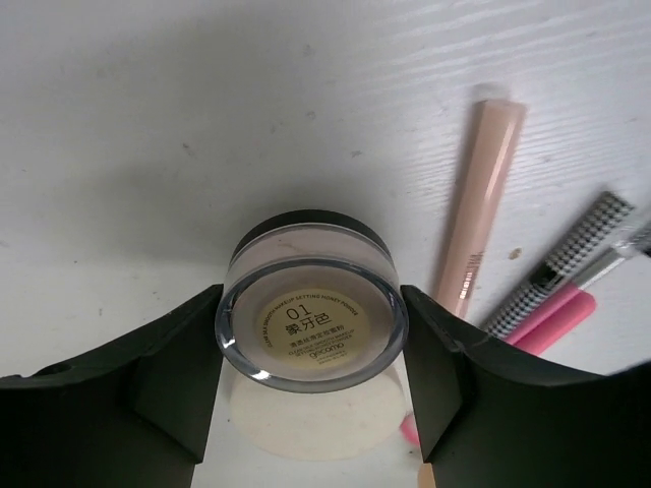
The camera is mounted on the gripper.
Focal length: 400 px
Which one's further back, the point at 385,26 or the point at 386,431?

The point at 386,431.

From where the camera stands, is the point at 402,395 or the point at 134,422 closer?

The point at 134,422.

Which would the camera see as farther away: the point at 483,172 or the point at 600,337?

The point at 600,337.

